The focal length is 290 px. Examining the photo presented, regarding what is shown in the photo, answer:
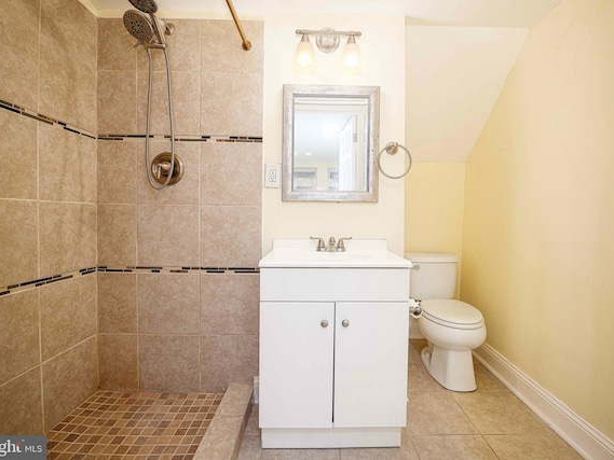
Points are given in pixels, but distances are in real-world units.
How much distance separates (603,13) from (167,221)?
217 cm

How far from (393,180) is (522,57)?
1.03m

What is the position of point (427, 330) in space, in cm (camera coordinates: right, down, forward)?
(71, 59, 169)

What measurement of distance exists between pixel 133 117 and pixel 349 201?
4.02 ft

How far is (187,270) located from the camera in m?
1.59

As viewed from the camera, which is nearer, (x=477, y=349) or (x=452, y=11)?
(x=452, y=11)

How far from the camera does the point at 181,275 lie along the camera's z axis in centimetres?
159

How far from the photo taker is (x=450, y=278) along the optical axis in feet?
6.77

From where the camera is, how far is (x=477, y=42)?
164cm

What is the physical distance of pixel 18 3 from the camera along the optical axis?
3.82 feet

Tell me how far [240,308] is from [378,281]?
0.79m

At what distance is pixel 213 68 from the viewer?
1.55 m

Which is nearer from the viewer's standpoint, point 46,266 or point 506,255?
point 46,266

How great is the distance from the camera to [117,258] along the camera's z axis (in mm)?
1595

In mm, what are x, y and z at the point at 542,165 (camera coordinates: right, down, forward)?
(1210, -332, 1453)

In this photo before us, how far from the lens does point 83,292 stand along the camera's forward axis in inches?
59.2

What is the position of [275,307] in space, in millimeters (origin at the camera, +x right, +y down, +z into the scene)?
(-125, 316, 1188)

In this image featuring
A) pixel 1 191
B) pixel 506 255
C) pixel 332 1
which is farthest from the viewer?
pixel 506 255

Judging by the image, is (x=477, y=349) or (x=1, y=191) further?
(x=477, y=349)

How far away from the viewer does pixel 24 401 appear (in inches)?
47.1

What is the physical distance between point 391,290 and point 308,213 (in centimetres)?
63

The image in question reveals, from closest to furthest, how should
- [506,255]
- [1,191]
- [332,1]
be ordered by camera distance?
1. [1,191]
2. [332,1]
3. [506,255]

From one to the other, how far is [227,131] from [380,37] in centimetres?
96
